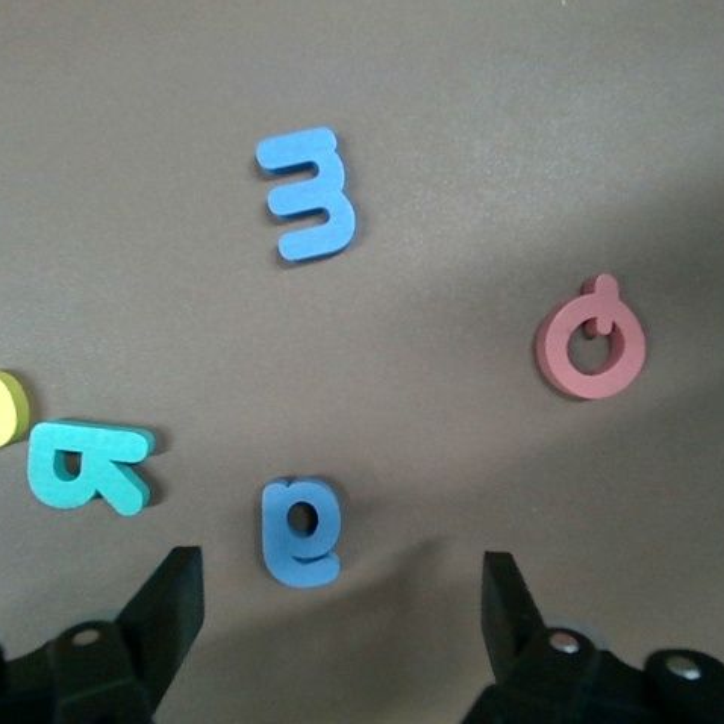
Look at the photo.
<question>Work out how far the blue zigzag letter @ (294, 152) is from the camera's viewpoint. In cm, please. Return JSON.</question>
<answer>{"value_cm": 17.2}</answer>
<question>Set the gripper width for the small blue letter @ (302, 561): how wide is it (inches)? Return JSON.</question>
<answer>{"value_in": 0.9}</answer>
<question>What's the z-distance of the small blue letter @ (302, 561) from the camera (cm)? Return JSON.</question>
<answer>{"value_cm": 18.1}</answer>
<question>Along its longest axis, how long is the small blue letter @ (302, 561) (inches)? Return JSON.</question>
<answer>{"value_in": 1.3}</answer>
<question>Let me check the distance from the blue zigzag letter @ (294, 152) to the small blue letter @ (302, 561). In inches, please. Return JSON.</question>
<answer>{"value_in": 4.9}</answer>
